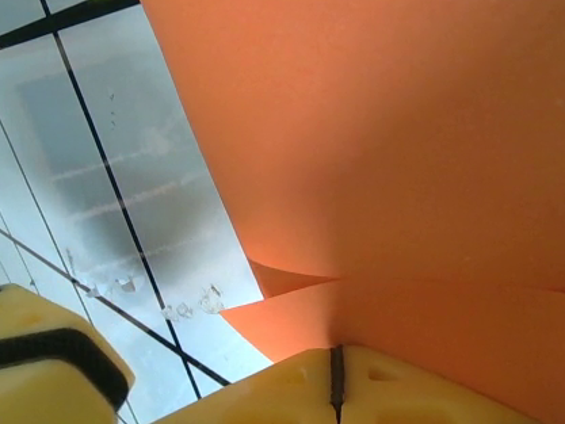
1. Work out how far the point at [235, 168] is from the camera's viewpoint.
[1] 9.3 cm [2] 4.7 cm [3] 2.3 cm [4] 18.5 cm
1
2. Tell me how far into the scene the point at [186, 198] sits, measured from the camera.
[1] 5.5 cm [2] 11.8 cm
2
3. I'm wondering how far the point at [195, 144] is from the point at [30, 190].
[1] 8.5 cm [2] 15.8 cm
2
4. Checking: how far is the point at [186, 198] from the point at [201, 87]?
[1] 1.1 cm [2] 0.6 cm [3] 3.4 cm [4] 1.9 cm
3
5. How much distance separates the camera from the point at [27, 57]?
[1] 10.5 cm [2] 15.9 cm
2
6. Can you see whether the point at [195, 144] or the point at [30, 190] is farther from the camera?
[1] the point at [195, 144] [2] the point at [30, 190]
2
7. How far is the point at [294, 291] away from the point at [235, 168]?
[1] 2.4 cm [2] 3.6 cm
1
